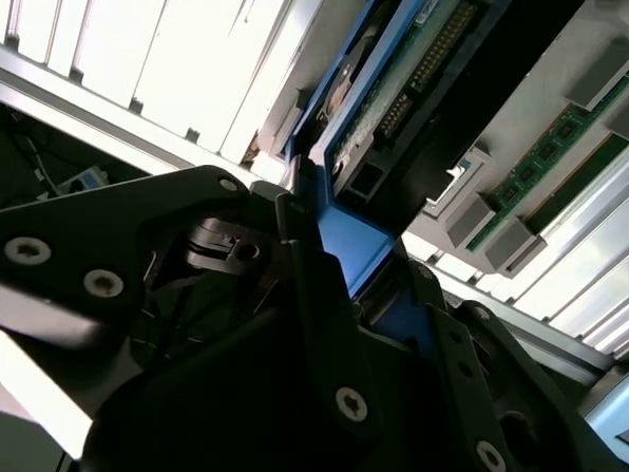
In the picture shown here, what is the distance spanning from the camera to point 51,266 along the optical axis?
0.214ft

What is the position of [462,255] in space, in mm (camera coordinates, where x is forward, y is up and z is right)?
(309, -14, 109)

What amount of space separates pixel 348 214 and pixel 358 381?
61mm

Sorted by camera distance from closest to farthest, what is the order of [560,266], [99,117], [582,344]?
[99,117]
[560,266]
[582,344]

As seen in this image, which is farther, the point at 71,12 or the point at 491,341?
the point at 71,12

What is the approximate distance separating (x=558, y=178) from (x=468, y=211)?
0.06 m

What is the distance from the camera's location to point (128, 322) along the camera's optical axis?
0.07 meters

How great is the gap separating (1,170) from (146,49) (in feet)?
4.06

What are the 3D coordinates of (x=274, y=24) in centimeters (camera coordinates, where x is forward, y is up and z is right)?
(24.2, 12.4, -2.3)

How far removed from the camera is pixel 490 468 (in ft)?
0.22

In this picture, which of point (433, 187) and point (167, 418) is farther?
point (433, 187)

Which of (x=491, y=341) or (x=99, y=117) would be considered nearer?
(x=491, y=341)

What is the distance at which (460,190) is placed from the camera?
27.6 centimetres

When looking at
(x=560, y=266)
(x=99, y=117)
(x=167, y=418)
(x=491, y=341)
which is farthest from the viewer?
(x=560, y=266)

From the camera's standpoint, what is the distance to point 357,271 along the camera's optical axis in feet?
0.44

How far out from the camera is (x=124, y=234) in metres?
0.08

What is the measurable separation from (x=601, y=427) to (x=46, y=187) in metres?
1.37

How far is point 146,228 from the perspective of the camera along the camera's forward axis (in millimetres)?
84

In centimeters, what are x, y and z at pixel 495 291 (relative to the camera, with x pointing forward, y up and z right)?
(34.0, -4.5, 14.6)

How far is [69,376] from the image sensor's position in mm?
63

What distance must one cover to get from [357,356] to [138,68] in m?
0.25

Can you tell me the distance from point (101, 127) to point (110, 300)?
251 millimetres

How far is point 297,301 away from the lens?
0.266 ft
